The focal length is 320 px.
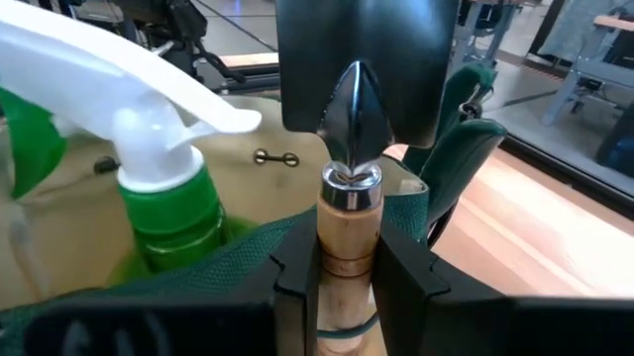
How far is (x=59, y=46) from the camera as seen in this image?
78 millimetres

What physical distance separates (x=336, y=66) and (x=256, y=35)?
408.0 centimetres

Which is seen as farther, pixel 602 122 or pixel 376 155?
pixel 602 122

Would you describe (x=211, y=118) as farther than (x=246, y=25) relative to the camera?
No

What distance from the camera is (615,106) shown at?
8.231 ft

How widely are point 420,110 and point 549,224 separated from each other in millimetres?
337

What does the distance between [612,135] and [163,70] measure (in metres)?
3.077

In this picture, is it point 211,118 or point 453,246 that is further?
point 453,246

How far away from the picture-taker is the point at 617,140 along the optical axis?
2237mm

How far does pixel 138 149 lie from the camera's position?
3.90 inches

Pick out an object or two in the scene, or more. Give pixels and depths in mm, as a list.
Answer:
- wooden-handled trowel (355,69): 71 mm

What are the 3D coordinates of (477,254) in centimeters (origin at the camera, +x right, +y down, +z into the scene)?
(14.3, 7.0, 28.2)

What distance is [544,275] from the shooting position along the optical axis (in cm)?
27.2

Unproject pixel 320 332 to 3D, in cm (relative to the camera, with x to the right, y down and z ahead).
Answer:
(0.2, 5.2, 10.5)

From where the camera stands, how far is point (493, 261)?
278 millimetres

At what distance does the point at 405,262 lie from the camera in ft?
0.238

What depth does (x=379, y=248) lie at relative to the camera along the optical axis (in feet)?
0.285
